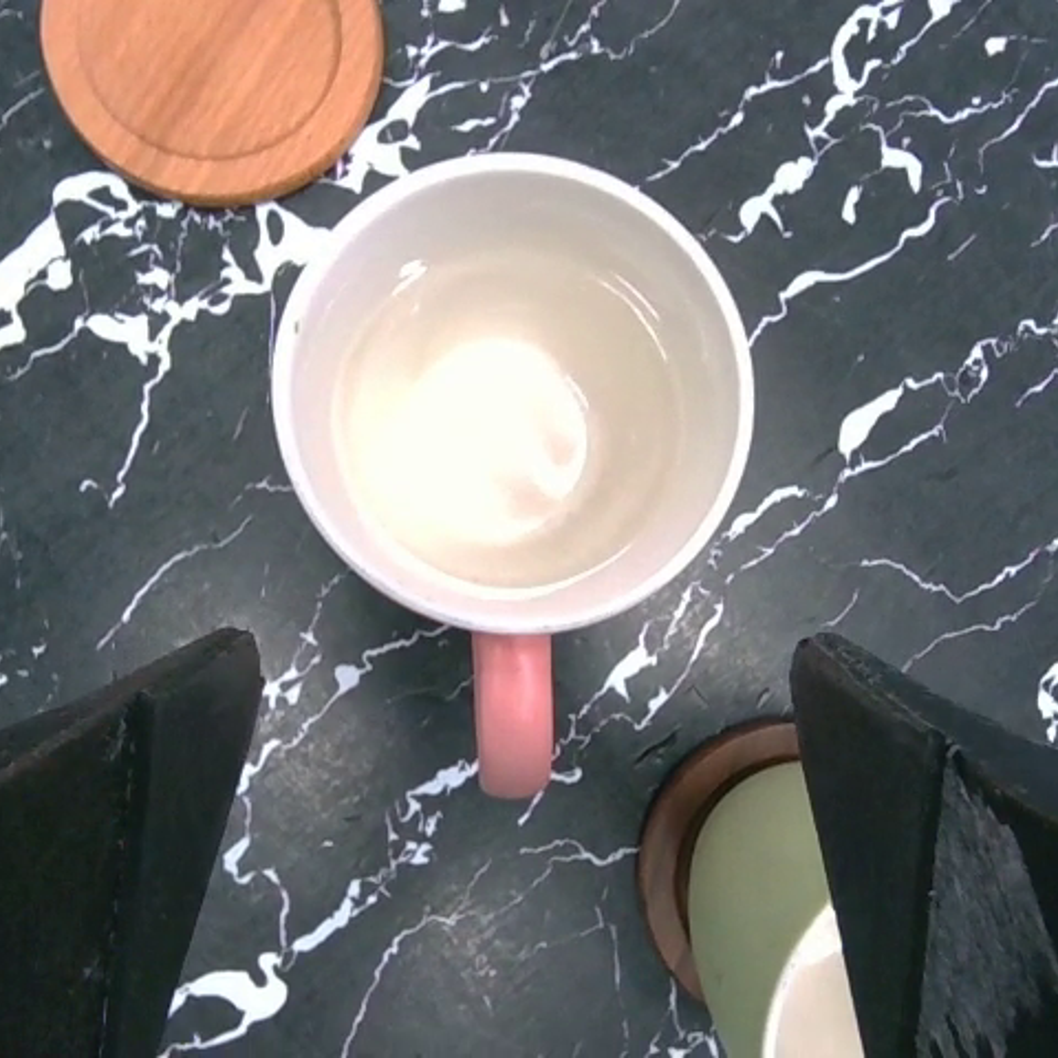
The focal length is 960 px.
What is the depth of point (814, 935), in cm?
16.7
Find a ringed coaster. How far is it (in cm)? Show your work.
Pixel: (214, 89)
Edges: (60, 102), (373, 102)
Apparent span = 373 − 60 = 313 px
Real span ≈ 8.3 cm
Distance = focal length × real span ÷ apparent span = 960 × 8.3 ÷ 313 = 25.5 cm
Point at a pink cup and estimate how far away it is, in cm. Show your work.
Pixel: (538, 208)
Edges: (383, 190), (644, 599)
Apparent span = √((644 − 383)² + (599 − 190)²) = 485 px
Real span ≈ 8.2 cm
Distance = focal length × real span ÷ apparent span = 960 × 8.2 ÷ 485 = 16.2 cm
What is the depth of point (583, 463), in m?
0.256
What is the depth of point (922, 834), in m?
0.097
